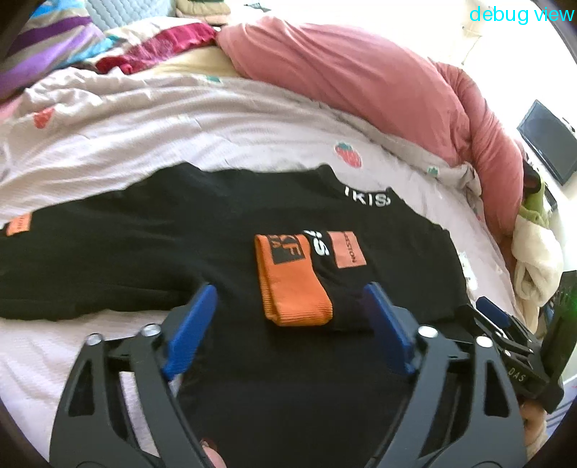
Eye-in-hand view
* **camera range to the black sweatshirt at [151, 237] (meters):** 0.162
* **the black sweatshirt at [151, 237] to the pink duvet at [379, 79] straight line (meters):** 0.515
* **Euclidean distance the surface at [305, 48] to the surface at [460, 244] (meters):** 0.548
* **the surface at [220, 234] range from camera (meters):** 0.190
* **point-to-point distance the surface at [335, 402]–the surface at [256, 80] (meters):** 0.600
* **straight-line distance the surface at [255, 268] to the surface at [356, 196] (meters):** 0.195
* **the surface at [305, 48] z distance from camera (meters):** 0.370
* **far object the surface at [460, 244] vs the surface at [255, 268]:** surface at [460, 244]
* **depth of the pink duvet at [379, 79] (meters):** 0.380
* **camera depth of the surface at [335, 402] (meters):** 0.133
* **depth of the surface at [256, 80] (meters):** 0.447
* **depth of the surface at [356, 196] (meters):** 0.312
